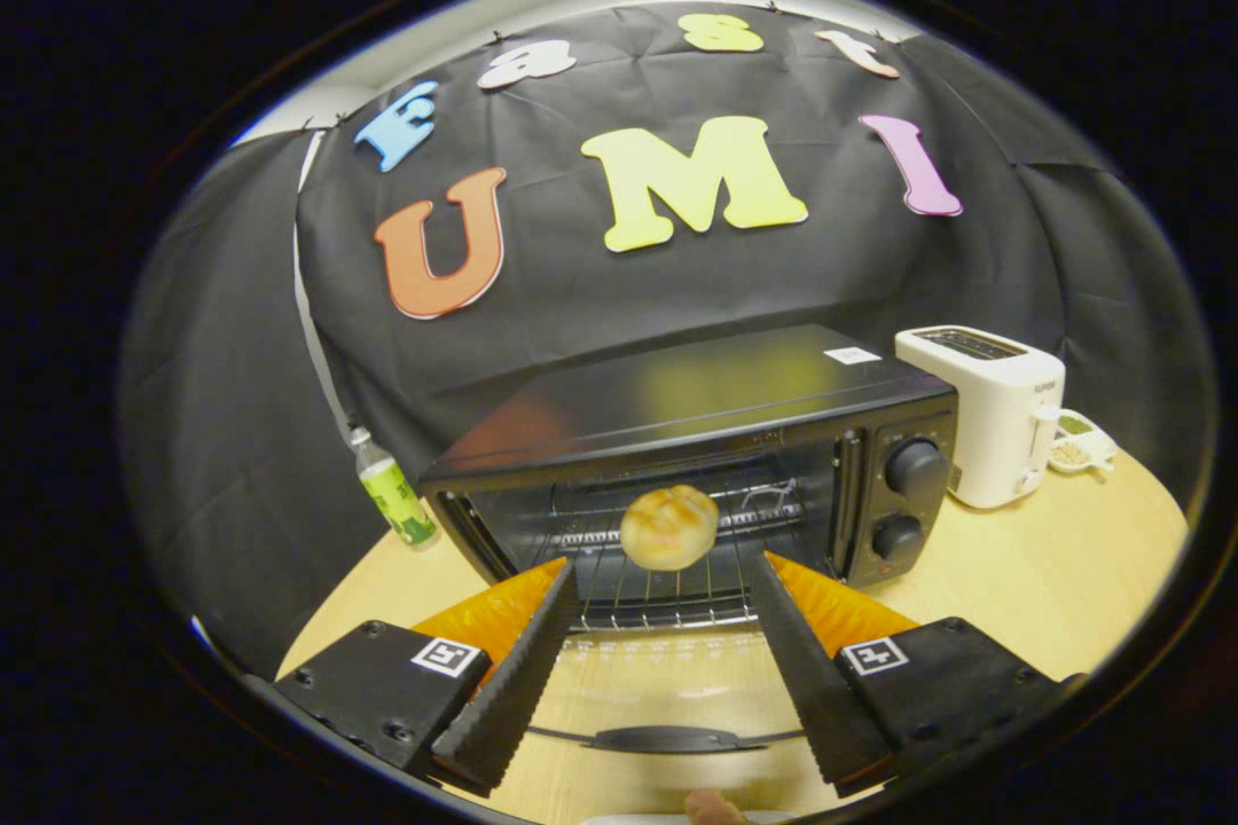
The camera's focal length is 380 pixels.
1. how far away is the white label at <852, 355> from the camera in this shot
Roughly 9.0 inches.
2. Width of the round golden bread roll at <668, 527> please.
I'd estimate 2.5 inches.
3. Distance from the white pop-up toaster at <985, 418> to the small bottle at <392, 487>?
approx 25.4 inches
4. From this vantage point, how far off is the round golden bread roll at <668, 527>?
About 9.0 inches from the camera.
5. what is distance of the toaster oven at <692, 458> to the camera
Depth: 6.9 inches.
